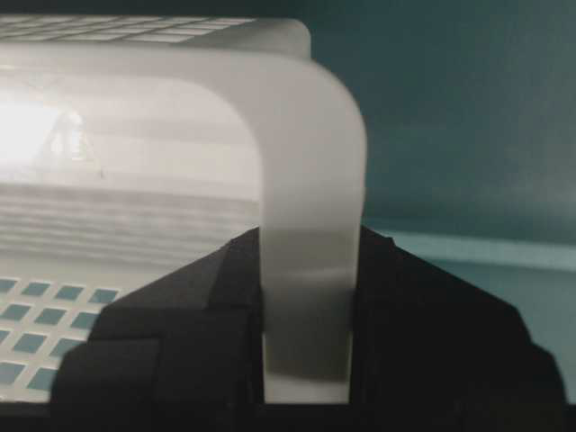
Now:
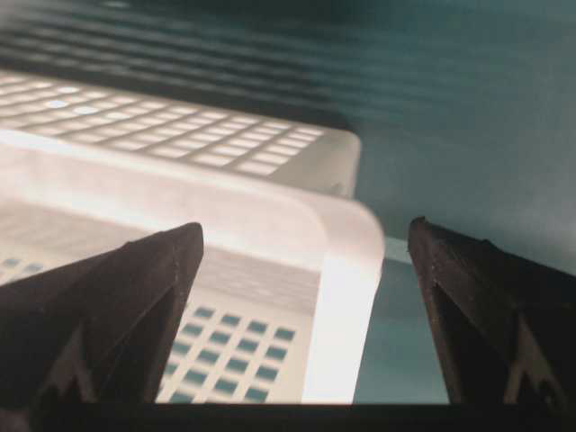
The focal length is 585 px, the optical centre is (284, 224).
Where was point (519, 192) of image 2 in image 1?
[507, 167]
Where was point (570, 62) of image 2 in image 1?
[546, 23]
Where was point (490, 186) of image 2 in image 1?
[475, 166]
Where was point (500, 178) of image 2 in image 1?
[485, 156]
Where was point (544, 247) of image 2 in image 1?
[538, 219]
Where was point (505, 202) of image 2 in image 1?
[493, 179]
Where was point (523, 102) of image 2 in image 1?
[500, 72]
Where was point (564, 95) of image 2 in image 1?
[544, 60]
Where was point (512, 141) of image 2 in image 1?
[493, 116]
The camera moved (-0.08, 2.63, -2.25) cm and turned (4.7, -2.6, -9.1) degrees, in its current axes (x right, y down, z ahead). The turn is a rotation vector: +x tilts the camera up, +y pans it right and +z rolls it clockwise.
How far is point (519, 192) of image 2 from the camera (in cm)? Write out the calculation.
In image 1: (507, 167)
Lens distortion: small
Corrected for the turn = (507, 167) rotated by (-4.7, 2.6, 9.1) degrees = (540, 253)
Shift in y = 253 − 192 = 61 px
Pixels from centre = 253 − 224 = 29 px
Depth = (focal length × move down − pixels from centre × move ahead) / shift = (585 × 2.63 − 29 × (-2.25)) / 61 = (1538.55 − (-65.25)) / 61 = 1603.8 / 61 = 26.3 cm
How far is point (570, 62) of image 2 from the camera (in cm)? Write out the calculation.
In image 1: (546, 23)
Lens distortion: small
Corrected for the turn = (546, 23) rotated by (-4.7, 2.6, 9.1) degrees = (597, 117)
Shift in y = 117 − 62 = 55 px
Pixels from centre = 117 − 224 = -107 px
Depth = (focal length × move down − pixels from centre × move ahead) / shift = (585 × 2.63 − (-107) × (-2.25)) / 55 = (1538.55 − 240.75) / 55 = 1297.8 / 55 = 23.6 cm
